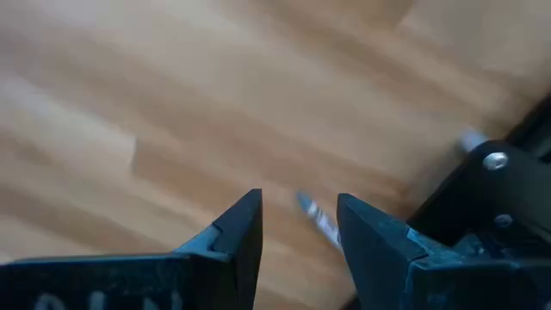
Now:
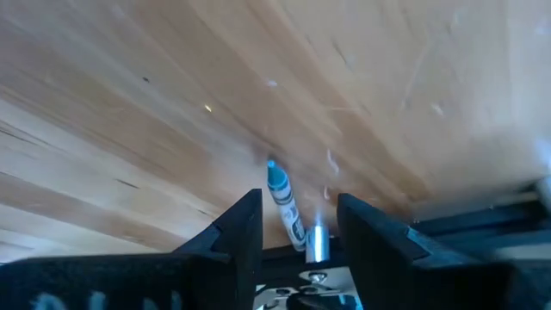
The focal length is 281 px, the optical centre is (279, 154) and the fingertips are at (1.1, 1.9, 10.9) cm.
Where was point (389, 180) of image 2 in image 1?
[390, 187]
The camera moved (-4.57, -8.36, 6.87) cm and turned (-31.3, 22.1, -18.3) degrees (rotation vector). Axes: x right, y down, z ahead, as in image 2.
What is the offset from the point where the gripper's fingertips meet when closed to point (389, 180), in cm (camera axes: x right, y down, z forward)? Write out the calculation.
Match in image 1: (390, 187)
Lens distortion: small
Without the rotation = (390, 187) rotated by (31.3, -22.1, 18.3) degrees = (288, 46)
Disparity in y = 46 - 180 = -134 px
Pixels from centre = 46 - 154 = -108 px
Depth = (focal length * move down - pixels from centre * move ahead) / disparity = (281 * (-8.36) - (-108) * 6.87) / (-134) = (-2349.16 - (-741.96)) / (-134) = -1607.2 / (-134) = 12.0 cm
Right of the camera = (x - centre x) * depth / focal length = (389 - 279) * 12.0 / 281 = 4.7 cm
Down from the camera = (y - centre y) * depth / focal length = (180 - 154) * 12.0 / 281 = 1.1 cm
Offset = (right, down, depth) - fingertips = (4.7, 1.1, 12.0) - (1.1, 1.9, 10.9) = (3.6, -0.8, 1.1) cm
Would the fingertips close on that exact spot? maybe
